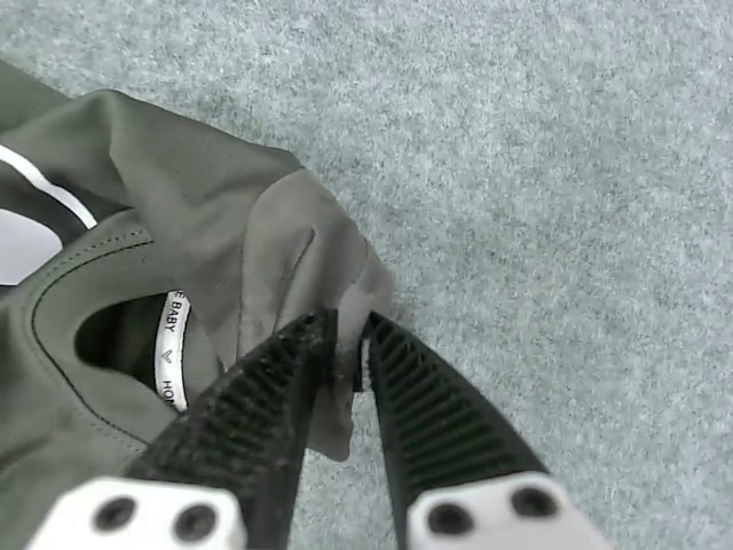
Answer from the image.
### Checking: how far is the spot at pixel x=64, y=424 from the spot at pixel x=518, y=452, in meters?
Roughly 0.168 meters

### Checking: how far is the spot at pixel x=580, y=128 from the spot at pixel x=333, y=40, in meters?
Roughly 0.125 meters

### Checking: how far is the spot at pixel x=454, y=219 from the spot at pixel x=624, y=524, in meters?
Roughly 0.167 meters

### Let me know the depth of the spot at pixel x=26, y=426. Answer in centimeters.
Roughly 18.6 centimeters

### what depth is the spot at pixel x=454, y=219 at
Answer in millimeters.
Roughly 237 millimeters

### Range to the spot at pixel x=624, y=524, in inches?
Roughly 9.8 inches

